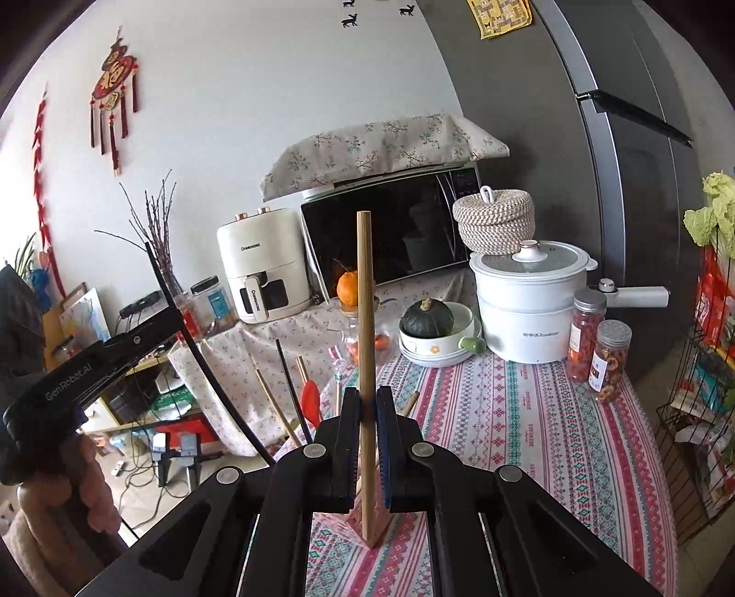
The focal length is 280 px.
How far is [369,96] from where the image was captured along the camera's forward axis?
76.4 centimetres

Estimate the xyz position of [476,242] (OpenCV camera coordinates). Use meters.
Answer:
(0.205, -0.156, 0.504)

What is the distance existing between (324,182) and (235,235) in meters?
0.280

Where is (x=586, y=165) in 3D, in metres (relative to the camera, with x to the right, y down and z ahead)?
(0.480, -0.350, 0.414)

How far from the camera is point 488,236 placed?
1.554 feet

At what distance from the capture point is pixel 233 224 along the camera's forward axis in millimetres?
646

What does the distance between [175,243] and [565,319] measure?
3.859 feet

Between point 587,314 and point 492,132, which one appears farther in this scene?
point 492,132

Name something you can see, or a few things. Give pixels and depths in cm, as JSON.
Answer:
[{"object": "red spoon-like utensil", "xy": [311, 401], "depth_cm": 27.9}, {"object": "wooden chopstick", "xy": [365, 299], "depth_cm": 11.1}, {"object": "dark squash", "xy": [437, 331], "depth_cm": 51.6}, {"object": "white pot", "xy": [528, 312], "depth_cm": 40.5}]

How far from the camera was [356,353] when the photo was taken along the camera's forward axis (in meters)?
0.611

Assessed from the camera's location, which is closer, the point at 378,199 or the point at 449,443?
the point at 449,443

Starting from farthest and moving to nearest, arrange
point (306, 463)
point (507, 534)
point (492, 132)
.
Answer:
point (492, 132) → point (306, 463) → point (507, 534)

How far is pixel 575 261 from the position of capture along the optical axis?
1.271 feet

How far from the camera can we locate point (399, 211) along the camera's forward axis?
636mm

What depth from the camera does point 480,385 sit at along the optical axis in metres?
0.461

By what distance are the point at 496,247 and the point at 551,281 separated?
0.490ft

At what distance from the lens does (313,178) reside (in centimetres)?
54.0

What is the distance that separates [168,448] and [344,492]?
1131 millimetres
